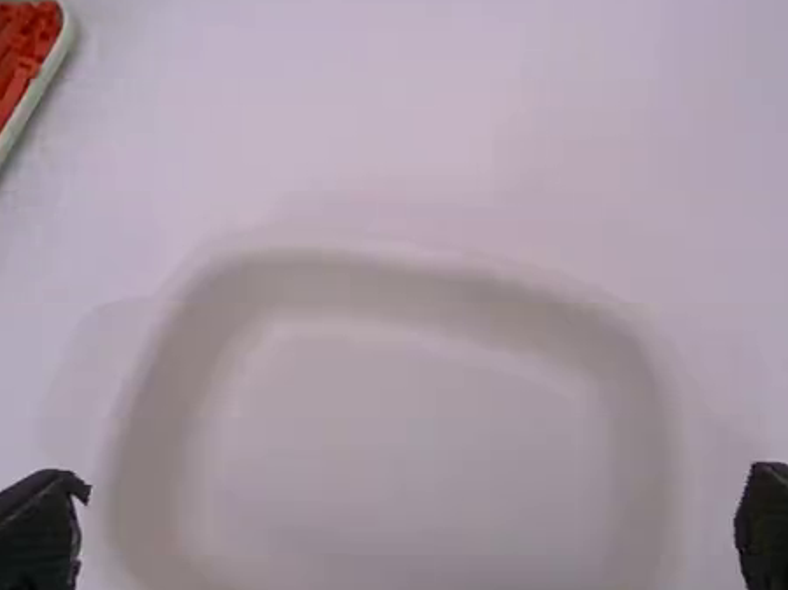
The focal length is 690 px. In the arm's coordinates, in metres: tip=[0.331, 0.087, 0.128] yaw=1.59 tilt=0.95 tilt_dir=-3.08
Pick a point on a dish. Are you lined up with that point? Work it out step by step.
Dish: at (408, 440)
Where the gripper would land if lowered straight down: (443, 577)
Offset right in the image ≈ -0.011 m
Offset up in the image ≈ 0.047 m
Image right, in the arm's axes = (cos(yaw), sin(yaw)) = (cos(1.59), sin(1.59)) = (-0.019, 1.000)
Image up, in the arm's axes = (-sin(yaw), cos(yaw)) = (-1.000, -0.019)
Move = offset right × image right + offset up × image up = -0.011 × (-0.019, 1.000) + 0.047 × (-1.000, -0.019) = (-0.047, -0.012) m
Target = tip + move = (0.331, 0.087) + (-0.047, -0.012) = (0.284, 0.075) m
Distance to move = √((-0.047)² + (-0.012)²) = 0.049 m
Lined up (within 0.02 m)? 0.049 ≥ 0.02, so no
